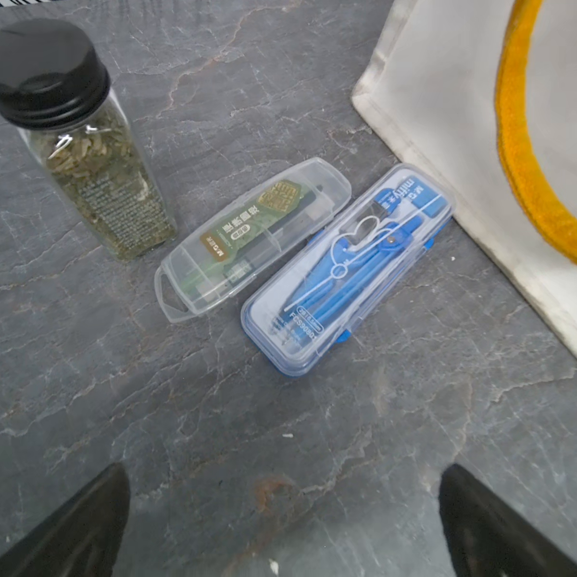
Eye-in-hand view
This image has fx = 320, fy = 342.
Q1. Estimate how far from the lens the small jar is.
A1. 4.6 inches.

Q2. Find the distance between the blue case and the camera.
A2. 7.0 inches.

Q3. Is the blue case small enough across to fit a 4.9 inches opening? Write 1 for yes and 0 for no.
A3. 1

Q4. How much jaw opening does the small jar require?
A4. 1.5 inches.

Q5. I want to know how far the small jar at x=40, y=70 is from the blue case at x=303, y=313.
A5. 5.7 inches.

